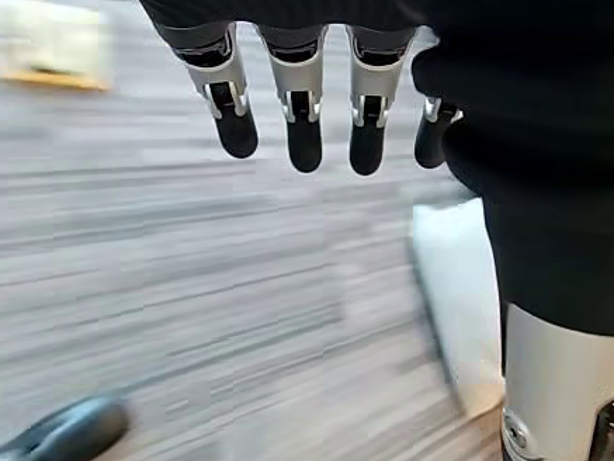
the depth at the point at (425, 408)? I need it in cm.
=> The point at (425, 408) sits about 75.7 cm away.
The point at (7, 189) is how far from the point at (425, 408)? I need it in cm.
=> Best guess: 70.3 cm.
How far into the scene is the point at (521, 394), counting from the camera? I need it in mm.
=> 65 mm or so.
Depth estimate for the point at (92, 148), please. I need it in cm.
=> Roughly 58.4 cm.
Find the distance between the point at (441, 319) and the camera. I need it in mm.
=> Looks like 767 mm.
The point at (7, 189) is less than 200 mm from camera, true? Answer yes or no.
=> No
